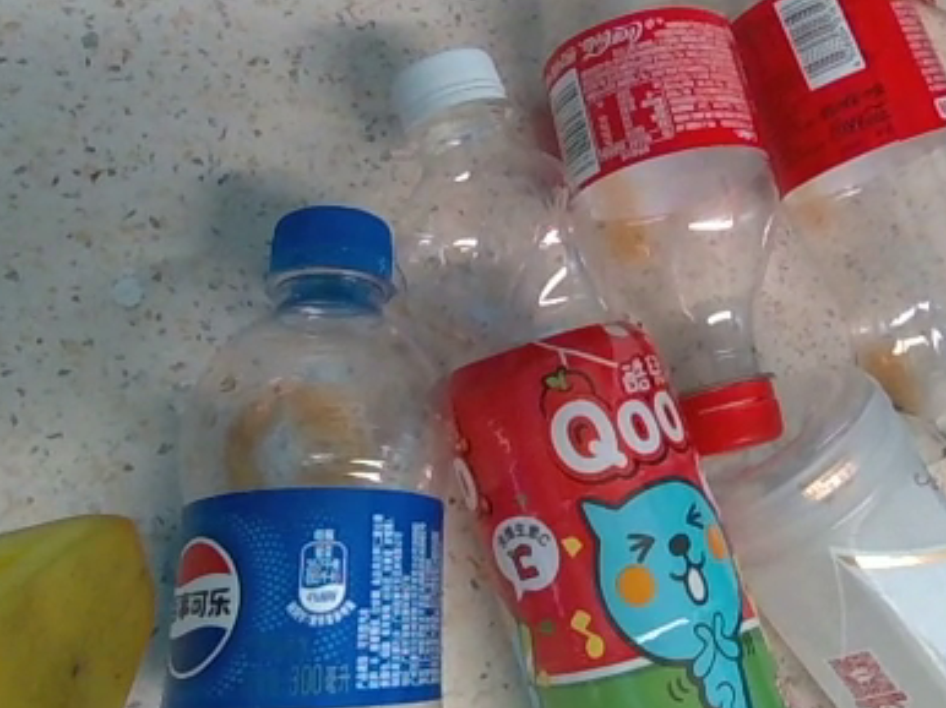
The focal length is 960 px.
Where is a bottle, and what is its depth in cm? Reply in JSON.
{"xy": [300, 696], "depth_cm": 17.6}
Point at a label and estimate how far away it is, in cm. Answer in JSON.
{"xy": [305, 603], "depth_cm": 18.3}
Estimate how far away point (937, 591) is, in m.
0.254
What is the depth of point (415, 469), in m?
0.211
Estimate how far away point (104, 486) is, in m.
0.222
